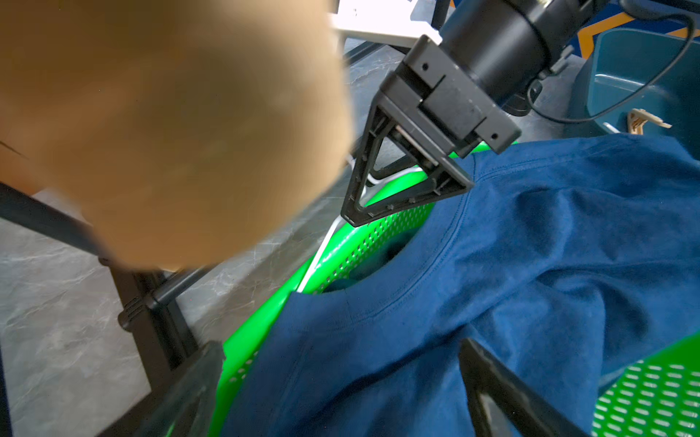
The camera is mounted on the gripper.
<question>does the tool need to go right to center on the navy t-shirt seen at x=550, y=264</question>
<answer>Yep.</answer>
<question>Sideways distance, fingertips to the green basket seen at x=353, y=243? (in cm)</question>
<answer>0.9 right</answer>
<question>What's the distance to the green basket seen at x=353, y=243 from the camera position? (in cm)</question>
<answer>20.7</answer>
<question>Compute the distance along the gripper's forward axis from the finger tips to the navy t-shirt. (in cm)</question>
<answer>7.5</answer>
